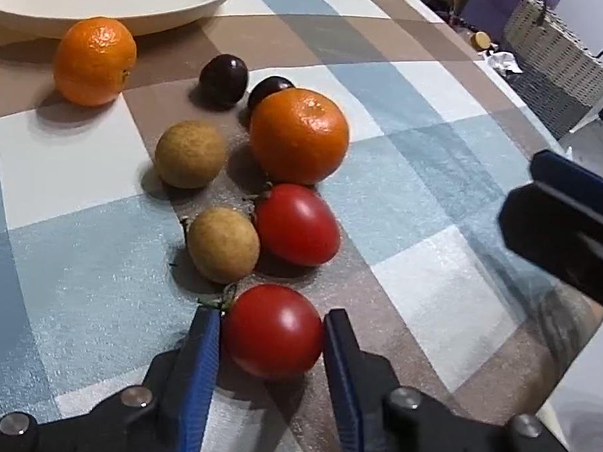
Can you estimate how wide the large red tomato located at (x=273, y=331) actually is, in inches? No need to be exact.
Around 1 inch, I'd say.
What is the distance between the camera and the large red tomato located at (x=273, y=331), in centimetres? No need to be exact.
11 centimetres or so.
